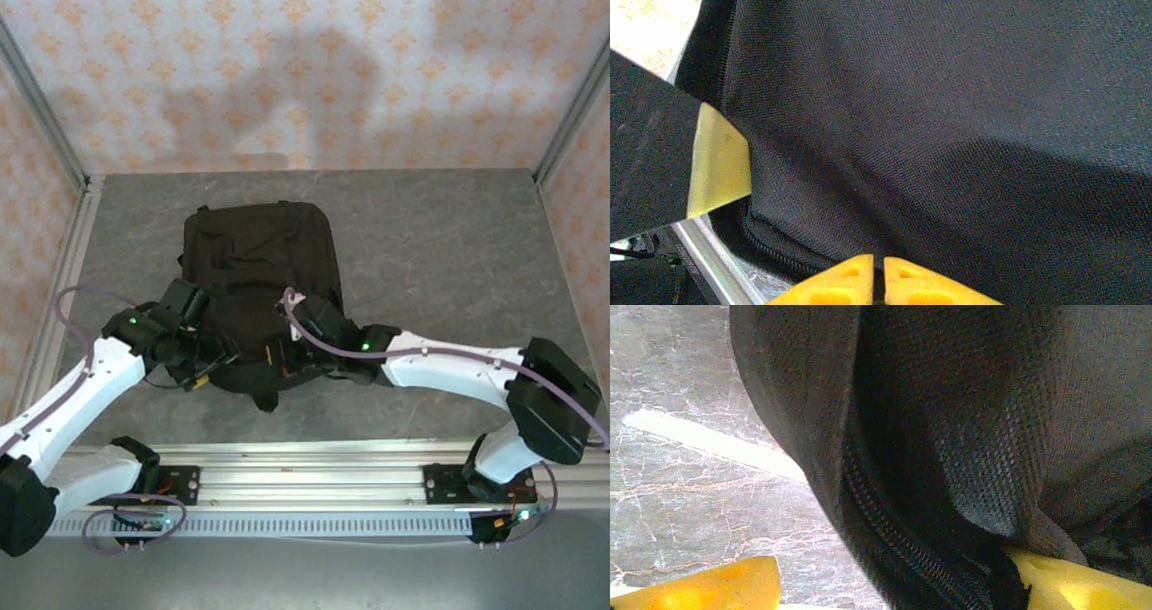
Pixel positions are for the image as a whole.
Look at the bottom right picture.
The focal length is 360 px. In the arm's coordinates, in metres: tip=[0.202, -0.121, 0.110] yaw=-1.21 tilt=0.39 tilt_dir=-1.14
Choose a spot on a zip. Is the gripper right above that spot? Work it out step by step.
Zip: at (894, 548)
Where the gripper would land: (885, 564)
Error right in the picture ≈ -0.001 m
Error up in the picture ≈ 0.012 m
Picture right, in the arm's axes = (cos(yaw), sin(yaw)) = (cos(-1.21), sin(-1.21)) = (0.353, -0.936)
Picture up, in the arm's axes = (-sin(yaw), cos(yaw)) = (0.936, 0.353)
Move = error right × picture right + error up × picture up = -0.001 × (0.353, -0.936) + 0.012 × (0.936, 0.353) = (0.011, 0.005) m
Goal = tip + move = (0.202, -0.121) + (0.011, 0.005) = (0.213, -0.116) m
Length of the move = √(0.011² + 0.005²) = 0.012 m
Lined up (within 0.02 m)? 0.012 < 0.02, so yes
